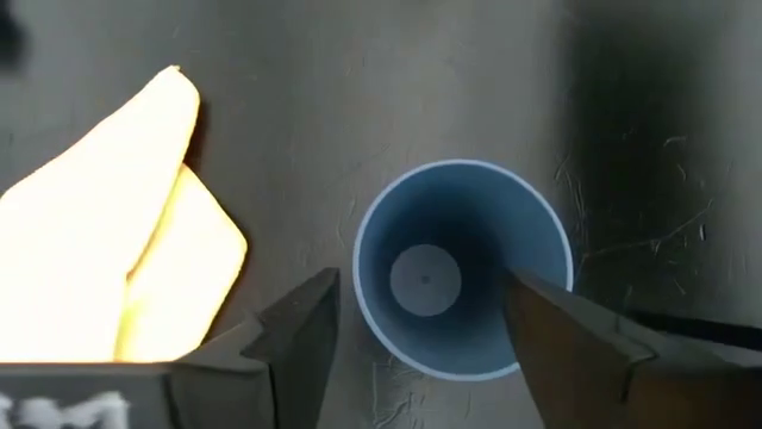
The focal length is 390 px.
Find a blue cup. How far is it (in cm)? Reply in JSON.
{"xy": [458, 224], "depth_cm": 22.5}
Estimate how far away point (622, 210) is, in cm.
28.5
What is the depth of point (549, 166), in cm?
29.1
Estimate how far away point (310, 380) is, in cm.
7.8
